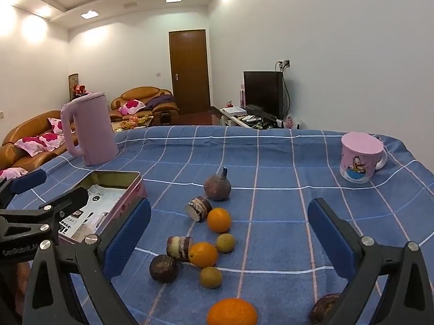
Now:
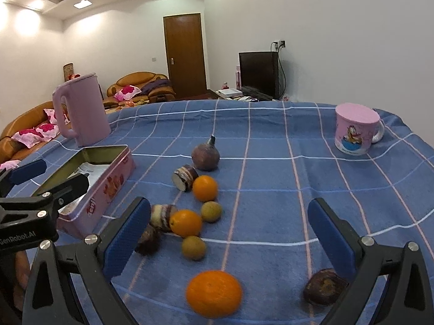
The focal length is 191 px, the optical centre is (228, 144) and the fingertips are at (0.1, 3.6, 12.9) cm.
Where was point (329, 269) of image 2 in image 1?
[333, 294]
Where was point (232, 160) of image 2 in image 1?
[242, 190]
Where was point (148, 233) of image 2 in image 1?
[168, 263]
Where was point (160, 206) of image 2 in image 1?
[178, 238]
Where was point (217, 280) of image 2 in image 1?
[236, 307]
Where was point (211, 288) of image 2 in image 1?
[231, 314]
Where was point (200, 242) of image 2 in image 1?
[216, 272]
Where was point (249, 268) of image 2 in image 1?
[262, 295]
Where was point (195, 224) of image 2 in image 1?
[211, 255]
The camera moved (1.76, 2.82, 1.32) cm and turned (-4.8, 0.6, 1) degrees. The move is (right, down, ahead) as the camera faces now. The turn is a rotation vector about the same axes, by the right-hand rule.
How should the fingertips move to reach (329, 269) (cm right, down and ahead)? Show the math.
In image 1: (333, 294)
Lens distortion: too large to triangulate
Depth by eye ≈ 13.1 cm
Right of the camera ≈ 9.4 cm
Down from the camera ≈ 11.7 cm
From the fingertips = (right, down, depth) - fingertips = (9.4, 11.7, 13.1) - (0.1, 3.6, 12.9) = (9.3, 8.1, 0.2) cm
Between the fingers? no
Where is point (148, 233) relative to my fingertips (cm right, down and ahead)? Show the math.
In image 1: (168, 263)
Lens distortion: large, but it mostly cancels out here
Corrected for the turn = (168, 263) rotated by (4.8, -0.6, -1) degrees = (171, 243)
Parallax in x = 171 - 148 = 23 px
Pixels from centre = 171 - 228 = -57 px
Depth = (focal length · move right - pixels from centre · move ahead) / parallax = (191 · 1.76 - (-57) · 1.32) / 23 = (336.16 - (-75.24)) / 23 = 411.4 / 23 = 17.9 cm
Right of the camera ≈ -8.7 cm
Down from the camera ≈ 9.7 cm
From the fingertips = (right, down, depth) - fingertips = (-8.7, 9.7, 17.9) - (0.1, 3.6, 12.9) = (-8.8, 6.1, 5.0) cm
Between the fingers? no
